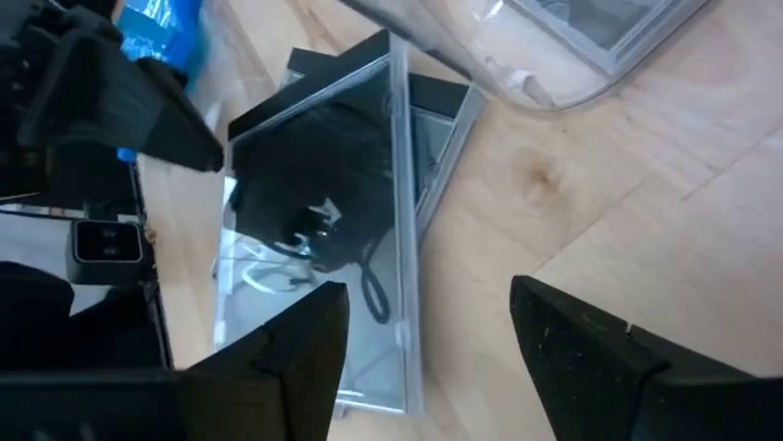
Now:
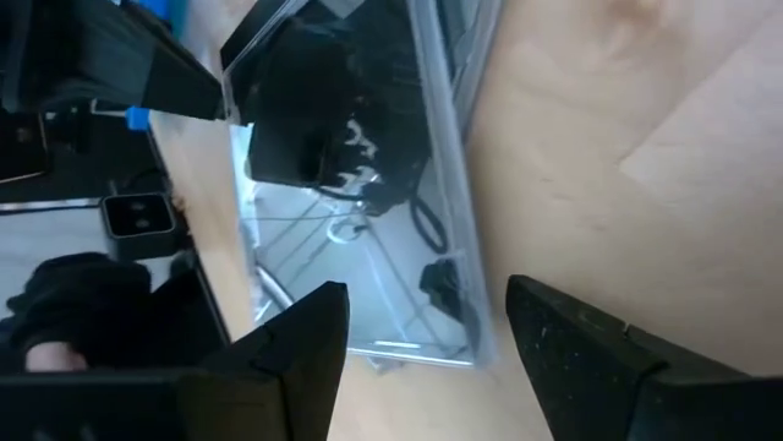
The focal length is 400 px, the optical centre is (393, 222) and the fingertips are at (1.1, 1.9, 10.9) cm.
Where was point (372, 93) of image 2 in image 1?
[351, 181]
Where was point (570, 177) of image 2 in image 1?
[495, 282]
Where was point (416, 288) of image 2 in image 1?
[366, 350]
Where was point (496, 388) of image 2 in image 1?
[419, 440]
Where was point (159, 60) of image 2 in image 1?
[165, 116]
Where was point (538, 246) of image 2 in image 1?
[467, 331]
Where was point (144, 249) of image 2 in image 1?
[106, 276]
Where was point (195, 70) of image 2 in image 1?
[197, 130]
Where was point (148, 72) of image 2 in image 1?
[153, 125]
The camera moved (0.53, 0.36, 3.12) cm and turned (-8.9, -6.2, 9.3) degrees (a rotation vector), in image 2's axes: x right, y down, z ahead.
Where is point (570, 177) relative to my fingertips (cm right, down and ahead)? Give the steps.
Same point in image 1: (495, 282)
Lens distortion: small
Corrected for the turn = (495, 282) rotated by (8.9, 6.2, -9.3) degrees = (545, 199)
Shift in x = 545 - 570 = -25 px
Pixels from centre = 545 - 393 = 152 px
Depth = (focal length * move right - pixels from centre * move ahead) / shift = (400 * 0.53 - 152 * 3.12) / (-25) = (212 - 474.24) / (-25) = -262.24 / (-25) = 10.5 cm
Right of the camera = (x - centre x) * depth / focal length = (570 - 393) * 10.5 / 400 = 4.6 cm
Down from the camera = (y - centre y) * depth / focal length = (177 - 222) * 10.5 / 400 = -1.2 cm
Offset = (right, down, depth) - fingertips = (4.6, -1.2, 10.5) - (1.1, 1.9, 10.9) = (3.5, -3.1, -0.4) cm
Between the fingers? no
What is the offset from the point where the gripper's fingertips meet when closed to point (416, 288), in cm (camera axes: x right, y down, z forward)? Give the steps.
Same point in image 1: (366, 350)
Lens distortion: small
Corrected for the turn = (366, 350) rotated by (8.9, 6.2, -9.3) degrees = (425, 284)
Shift in x = 425 - 416 = 9 px, too small to triangulate
Estimated depth ~ 13.3 cm
Right of the camera = (x - centre x) * depth / focal length = (416 - 393) * 13.3 / 400 = 0.8 cm
Down from the camera = (y - centre y) * depth / focal length = (288 - 222) * 13.3 / 400 = 2.2 cm
Offset = (right, down, depth) - fingertips = (0.8, 2.2, 13.3) - (1.1, 1.9, 10.9) = (-0.3, 0.3, 2.4) cm
Between the fingers? no
